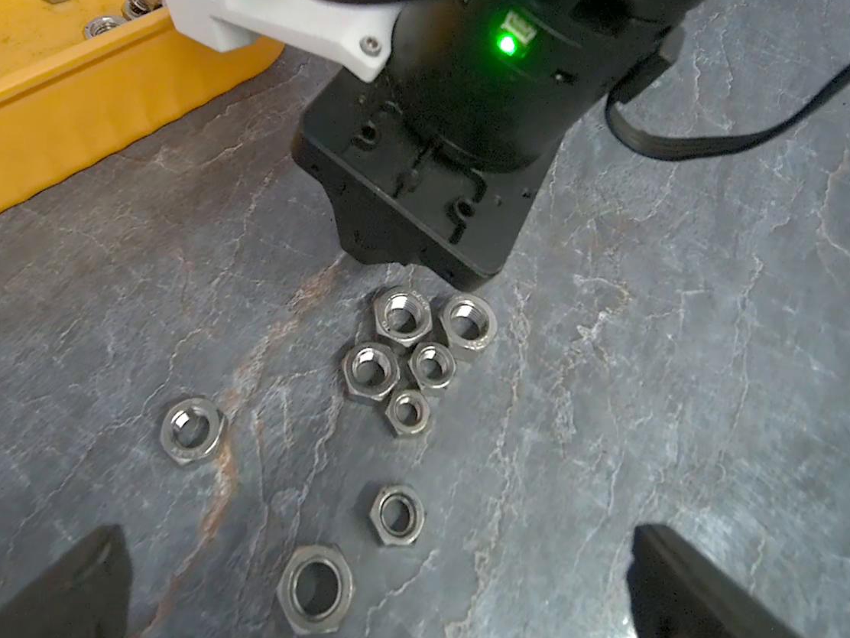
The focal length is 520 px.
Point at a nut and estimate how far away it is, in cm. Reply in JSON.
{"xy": [317, 589], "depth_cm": 17.6}
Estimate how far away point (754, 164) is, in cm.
30.0
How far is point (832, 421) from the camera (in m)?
0.227
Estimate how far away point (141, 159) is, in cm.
25.3
